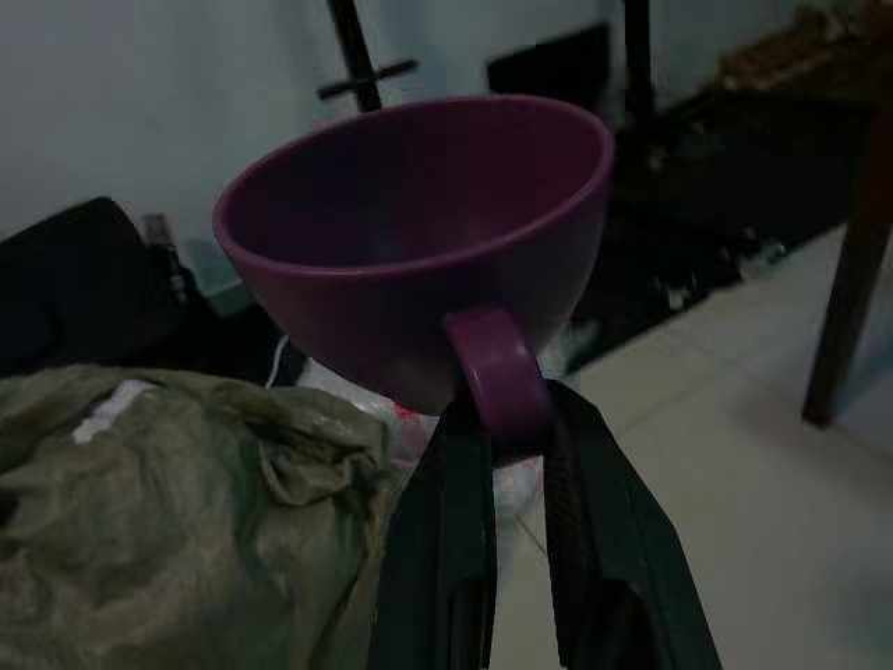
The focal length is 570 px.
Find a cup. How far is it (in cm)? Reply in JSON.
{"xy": [419, 231], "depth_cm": 18.1}
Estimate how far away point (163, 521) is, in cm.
62.8
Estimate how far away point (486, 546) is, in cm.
7.0
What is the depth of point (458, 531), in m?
0.071
